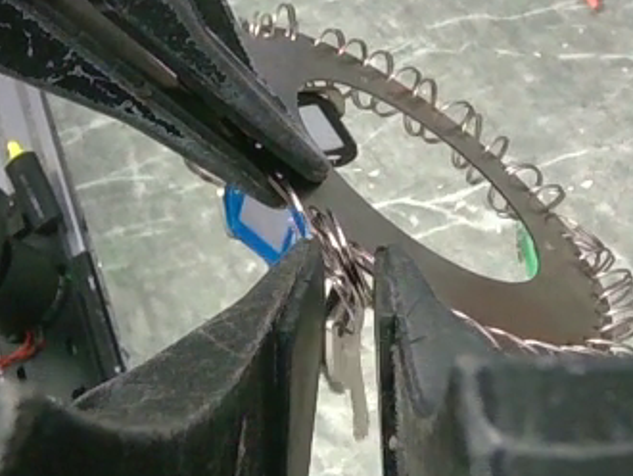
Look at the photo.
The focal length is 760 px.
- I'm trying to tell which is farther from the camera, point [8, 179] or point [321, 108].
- Point [8, 179].
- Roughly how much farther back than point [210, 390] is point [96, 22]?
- 65 millimetres.
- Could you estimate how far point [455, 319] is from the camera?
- 100 millimetres.
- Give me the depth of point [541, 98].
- 504 millimetres.
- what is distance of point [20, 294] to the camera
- 526 millimetres.
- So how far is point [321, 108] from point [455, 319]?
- 158 millimetres.
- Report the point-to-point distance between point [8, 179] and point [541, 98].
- 436 millimetres.
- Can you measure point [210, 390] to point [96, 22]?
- 91 millimetres.
